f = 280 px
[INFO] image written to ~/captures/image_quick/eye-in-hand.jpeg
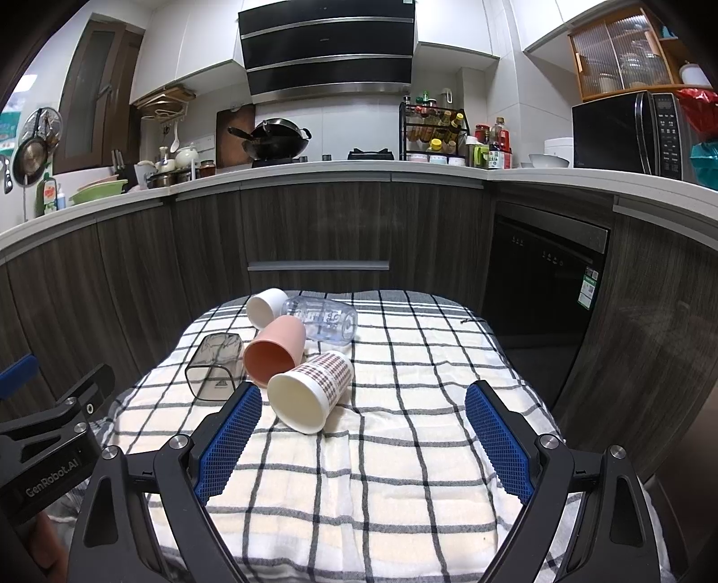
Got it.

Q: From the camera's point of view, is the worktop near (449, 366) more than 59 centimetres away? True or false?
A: False.
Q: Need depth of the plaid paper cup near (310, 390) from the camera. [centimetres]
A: Somewhere near 25.7 centimetres.
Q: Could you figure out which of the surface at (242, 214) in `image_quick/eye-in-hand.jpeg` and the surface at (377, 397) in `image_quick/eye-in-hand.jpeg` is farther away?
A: Probably the surface at (242, 214) in `image_quick/eye-in-hand.jpeg`.
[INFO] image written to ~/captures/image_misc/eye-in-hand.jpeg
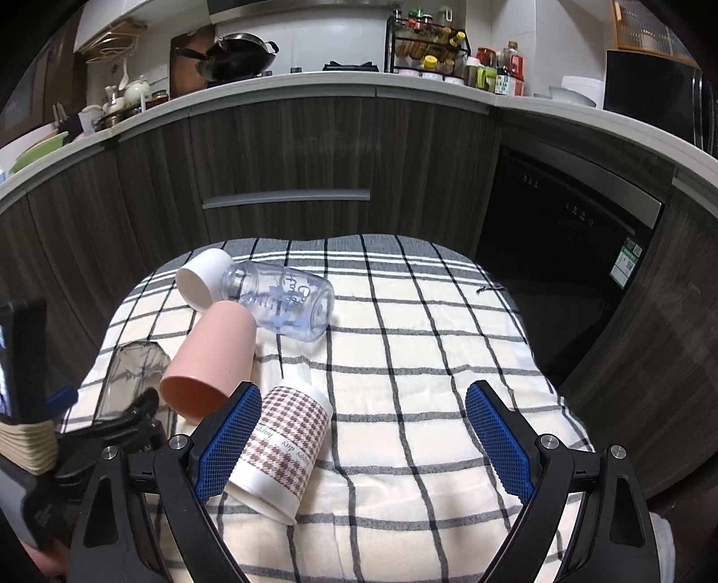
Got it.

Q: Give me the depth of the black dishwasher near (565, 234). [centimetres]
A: Depth: 48.5 centimetres.
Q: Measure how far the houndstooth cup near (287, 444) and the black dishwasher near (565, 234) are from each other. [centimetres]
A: Somewhere around 65.3 centimetres.
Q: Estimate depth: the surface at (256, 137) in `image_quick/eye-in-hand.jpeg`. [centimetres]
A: Looks like 99.0 centimetres.
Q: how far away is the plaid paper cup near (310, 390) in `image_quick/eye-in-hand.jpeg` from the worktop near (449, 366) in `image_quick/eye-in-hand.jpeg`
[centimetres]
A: Looks like 22.4 centimetres.
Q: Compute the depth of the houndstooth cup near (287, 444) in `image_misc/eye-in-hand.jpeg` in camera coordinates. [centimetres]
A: I'd say 15.2 centimetres.
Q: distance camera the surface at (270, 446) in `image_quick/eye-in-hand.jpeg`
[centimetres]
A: Close to 25.9 centimetres.
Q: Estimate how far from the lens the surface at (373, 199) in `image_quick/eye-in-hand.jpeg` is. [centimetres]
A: Approximately 98.9 centimetres.
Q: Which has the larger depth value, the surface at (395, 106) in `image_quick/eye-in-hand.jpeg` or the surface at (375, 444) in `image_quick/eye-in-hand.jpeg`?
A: The surface at (395, 106) in `image_quick/eye-in-hand.jpeg`.
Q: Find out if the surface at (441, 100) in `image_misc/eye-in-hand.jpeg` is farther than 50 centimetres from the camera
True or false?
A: True.
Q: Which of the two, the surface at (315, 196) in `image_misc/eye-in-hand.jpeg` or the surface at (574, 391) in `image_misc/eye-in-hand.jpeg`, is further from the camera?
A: The surface at (315, 196) in `image_misc/eye-in-hand.jpeg` is deeper.
